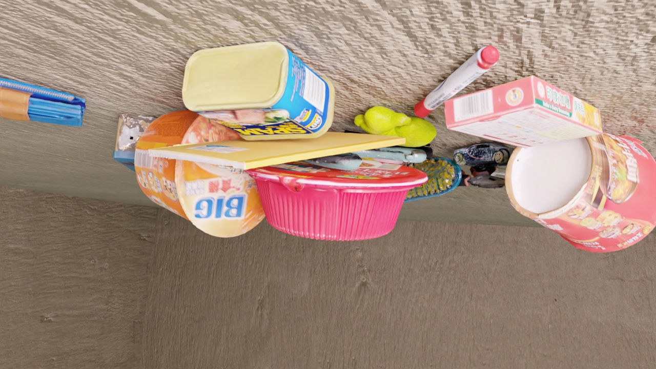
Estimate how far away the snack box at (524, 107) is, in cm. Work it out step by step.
Edge pixels: (448, 129), (590, 104)
Physical size ≈ 13.0 cm
Size in pixels = sqrt((590 - 448)^2 + (129 - 104)^2) = 144 px
Focal length ≈ 470 px
Distance from the camera = focal length * physical size / size in pixels = 470 * 13.0 / 144 = 42.4 cm
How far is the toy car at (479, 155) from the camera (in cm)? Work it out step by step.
Edge pixels: (453, 155), (511, 152)
Physical size ≈ 7.8 cm
Size in pixels = sqrt((511 - 453)^2 + (155 - 152)^2) = 58 px
Distance from the camera = focal length * physical size / size in pixels = 470 * 7.8 / 58 = 63.2 cm
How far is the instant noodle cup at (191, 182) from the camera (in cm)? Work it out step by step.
Edge pixels: (136, 179), (254, 179)
Physical size ≈ 13.7 cm
Size in pixels = 254 - 136 = 118 px
Distance from the camera = focal length * physical size / size in pixels = 470 * 13.7 / 118 = 54.6 cm
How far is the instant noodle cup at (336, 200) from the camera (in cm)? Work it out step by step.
Edge pixels: (257, 188), (427, 180)
Physical size ≈ 17.8 cm
Size in pixels = sqrt((427 - 257)^2 + (188 - 180)^2) = 170 px
Distance from the camera = focal length * physical size / size in pixels = 470 * 17.8 / 170 = 49.2 cm
